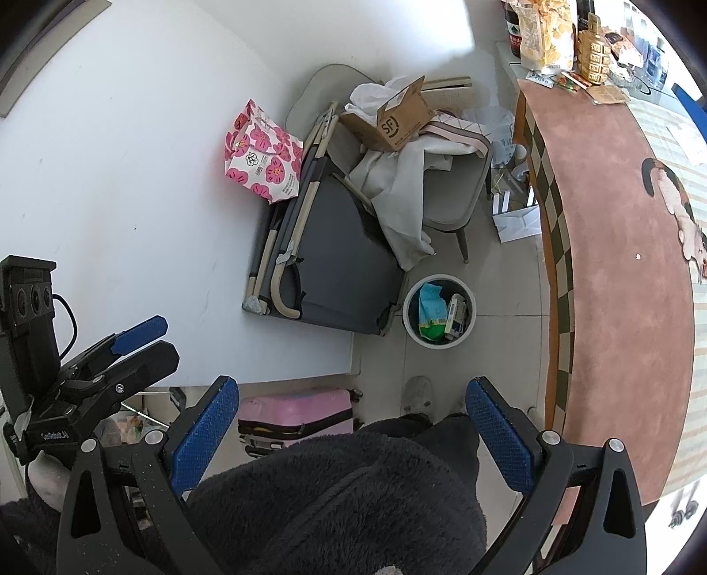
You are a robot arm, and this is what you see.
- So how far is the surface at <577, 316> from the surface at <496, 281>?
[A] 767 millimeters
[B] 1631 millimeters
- [A]
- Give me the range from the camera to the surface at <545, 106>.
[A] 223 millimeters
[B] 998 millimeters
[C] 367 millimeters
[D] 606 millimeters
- [C]
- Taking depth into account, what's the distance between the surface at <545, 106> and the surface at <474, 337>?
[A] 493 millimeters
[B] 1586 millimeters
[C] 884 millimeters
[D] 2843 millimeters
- [C]
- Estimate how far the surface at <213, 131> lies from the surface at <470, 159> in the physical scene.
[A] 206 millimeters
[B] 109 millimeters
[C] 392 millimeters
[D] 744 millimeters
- [D]
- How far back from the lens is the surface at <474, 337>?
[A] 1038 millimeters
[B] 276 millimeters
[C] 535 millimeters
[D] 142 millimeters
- [A]
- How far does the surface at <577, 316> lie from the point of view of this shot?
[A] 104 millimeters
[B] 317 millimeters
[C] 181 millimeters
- [B]
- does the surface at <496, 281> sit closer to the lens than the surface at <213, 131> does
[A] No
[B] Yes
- [A]
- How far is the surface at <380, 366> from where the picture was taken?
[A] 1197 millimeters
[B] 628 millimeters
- [A]
